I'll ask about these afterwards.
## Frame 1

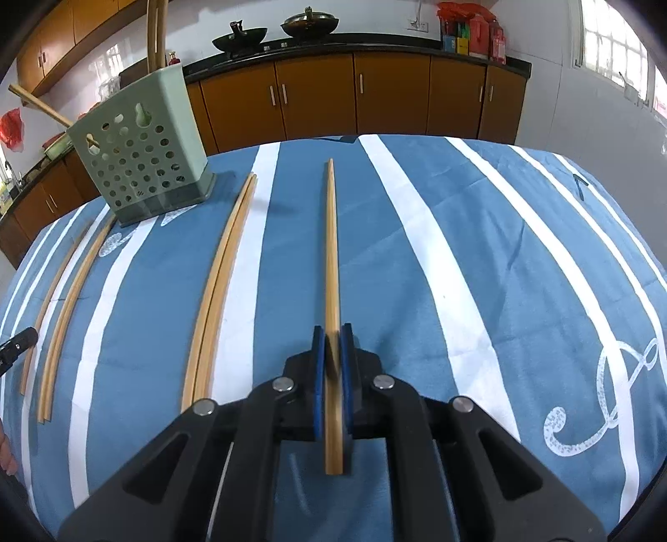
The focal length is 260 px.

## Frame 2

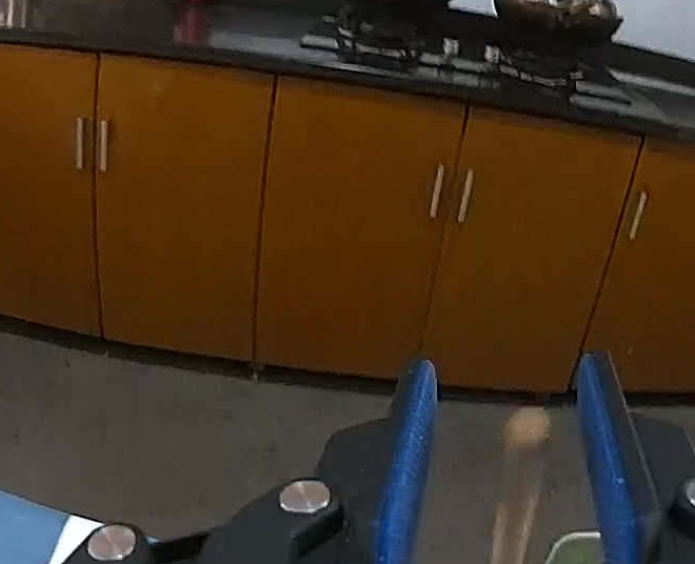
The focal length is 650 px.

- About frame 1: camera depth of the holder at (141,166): 17.8 centimetres
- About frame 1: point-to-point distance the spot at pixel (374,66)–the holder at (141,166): 122.9 centimetres
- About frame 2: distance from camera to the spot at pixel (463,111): 118.9 centimetres
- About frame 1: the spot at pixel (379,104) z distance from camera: 109.8 centimetres
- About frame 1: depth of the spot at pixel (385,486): 7.8 centimetres
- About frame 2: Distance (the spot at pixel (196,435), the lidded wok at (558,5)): 120.4 centimetres
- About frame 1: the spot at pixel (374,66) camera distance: 93.3 centimetres
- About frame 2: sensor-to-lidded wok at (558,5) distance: 125.9 centimetres
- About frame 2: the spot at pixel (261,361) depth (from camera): 149.8 centimetres
